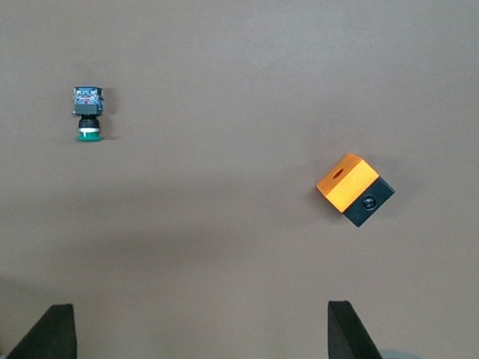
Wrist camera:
how far left or right do the fingers have to go to be in line with the orange cube located at [355, 187]
(in inches)

Right: 7.1 inches.

What forward distance along the gripper's axis separates the fingertips from the orange cube located at [355, 187] (inches)?

16.1 inches.

